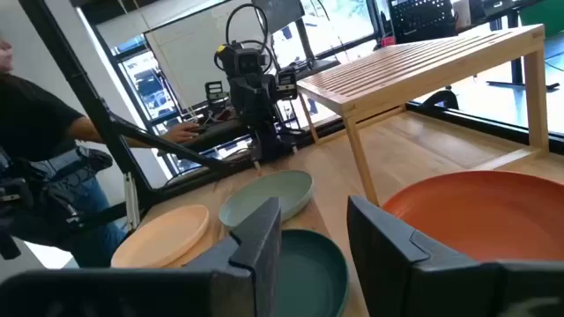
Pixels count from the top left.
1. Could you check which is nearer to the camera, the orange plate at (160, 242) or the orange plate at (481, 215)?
The orange plate at (481, 215).
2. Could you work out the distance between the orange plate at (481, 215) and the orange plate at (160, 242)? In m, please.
0.533 meters.
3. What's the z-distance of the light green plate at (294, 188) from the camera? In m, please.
0.563 meters.
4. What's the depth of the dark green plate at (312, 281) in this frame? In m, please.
0.316 meters.
